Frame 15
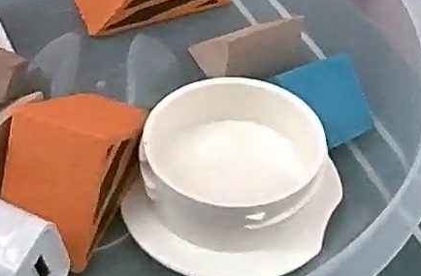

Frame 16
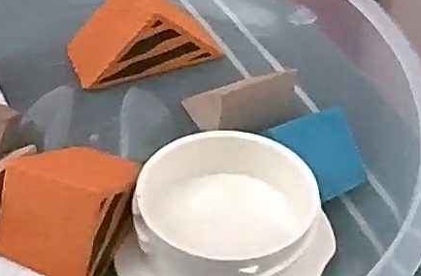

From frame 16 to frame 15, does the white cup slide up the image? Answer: yes
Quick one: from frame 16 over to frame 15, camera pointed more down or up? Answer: down
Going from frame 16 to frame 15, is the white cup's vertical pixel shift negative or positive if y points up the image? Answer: positive
